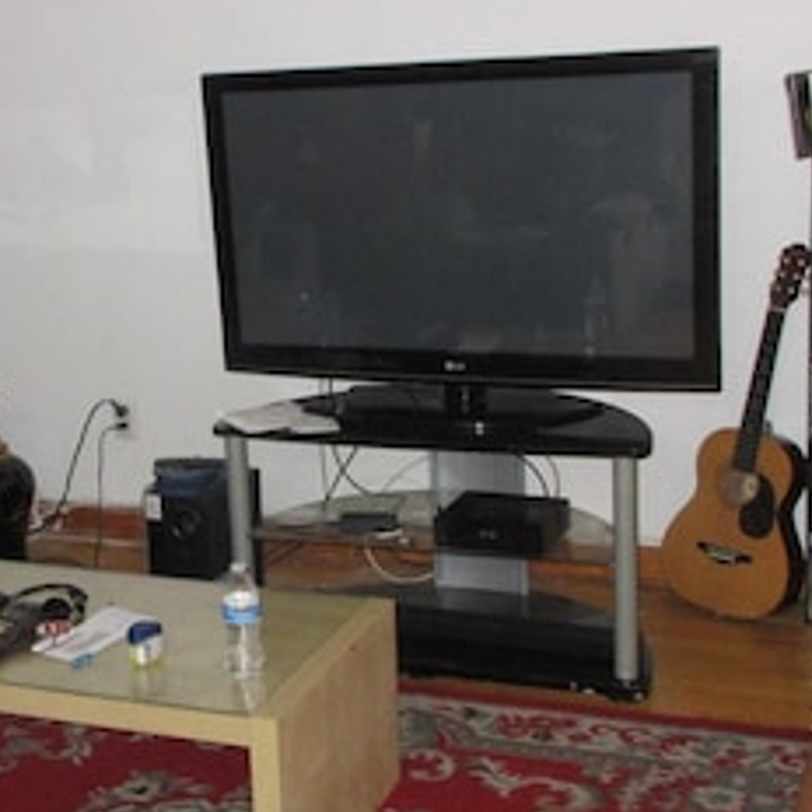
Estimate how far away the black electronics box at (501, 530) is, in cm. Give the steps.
Opposite edges: (434, 519), (567, 531)
Physical span ~ 31.7 cm
Span in pixels = sqrt((567 - 434)**2 + (531 - 519)**2) = 134 px
Focal length ~ 1650 px
Distance = focal length * physical span / span in pixels = 1650 * 31.7 / 134 = 390.3 cm
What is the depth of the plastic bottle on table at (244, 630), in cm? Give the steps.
Opposite edges: (242, 565), (241, 682)
Physical span ~ 20.8 cm
Span in pixels = sqrt((242 - 241)**2 + (682 - 565)**2) = 117 px
Distance = focal length * physical span / span in pixels = 1650 * 20.8 / 117 = 293.3 cm
